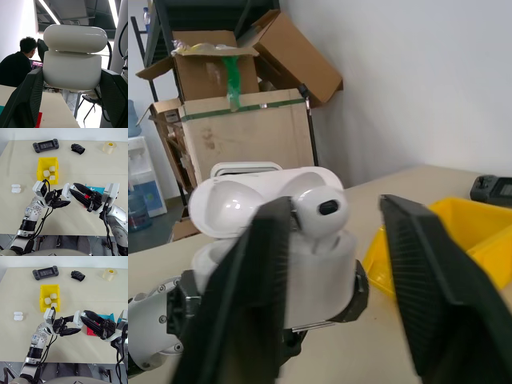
- lens-to-point 310,277 distance: 0.11 m
- the case at pixel 321,279 depth from viewpoint: 0.11 m
- range to point 424,211: 0.08 m
- closer: the earbuds at pixel 321,210 or point 266,27: the earbuds at pixel 321,210
- further back: point 366,287 or point 463,221: point 463,221
- more distant: point 444,206 or point 226,60: point 226,60
- the case at pixel 321,279–the earbuds at pixel 321,210 distance: 0.03 m
